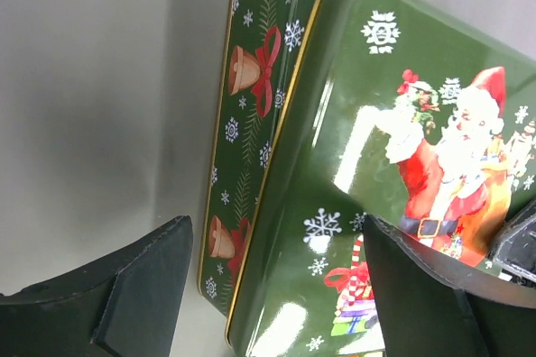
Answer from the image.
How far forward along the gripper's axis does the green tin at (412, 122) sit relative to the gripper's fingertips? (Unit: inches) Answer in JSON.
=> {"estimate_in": 1}
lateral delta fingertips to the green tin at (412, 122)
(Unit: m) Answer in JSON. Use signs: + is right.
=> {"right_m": 0.06}
